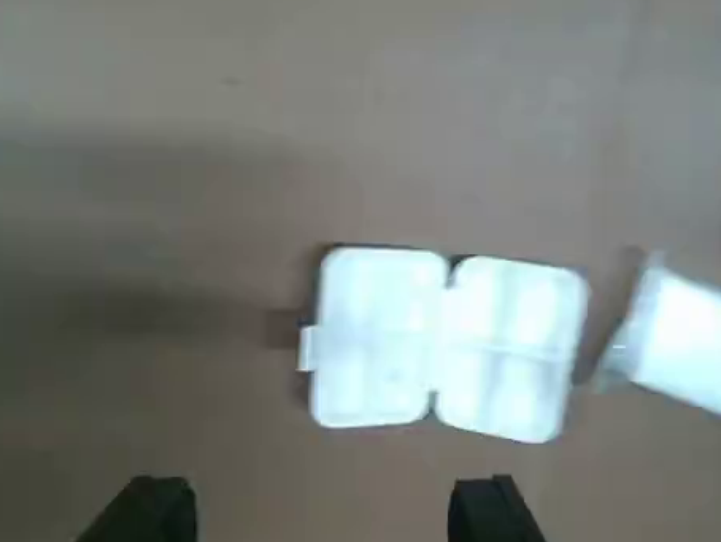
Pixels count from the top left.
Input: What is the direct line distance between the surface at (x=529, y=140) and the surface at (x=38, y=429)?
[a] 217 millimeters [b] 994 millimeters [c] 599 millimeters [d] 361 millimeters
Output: d
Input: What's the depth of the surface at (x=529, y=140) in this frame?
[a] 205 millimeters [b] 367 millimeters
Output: b
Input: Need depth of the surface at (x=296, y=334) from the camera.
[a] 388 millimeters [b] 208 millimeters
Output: a
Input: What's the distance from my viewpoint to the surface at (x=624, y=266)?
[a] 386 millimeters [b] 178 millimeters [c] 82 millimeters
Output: a
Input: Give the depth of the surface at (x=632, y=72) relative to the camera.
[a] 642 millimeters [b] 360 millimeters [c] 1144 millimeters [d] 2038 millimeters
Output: b
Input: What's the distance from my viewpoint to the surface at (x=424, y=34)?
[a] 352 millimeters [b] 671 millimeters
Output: a
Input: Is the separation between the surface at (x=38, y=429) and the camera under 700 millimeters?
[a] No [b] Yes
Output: b
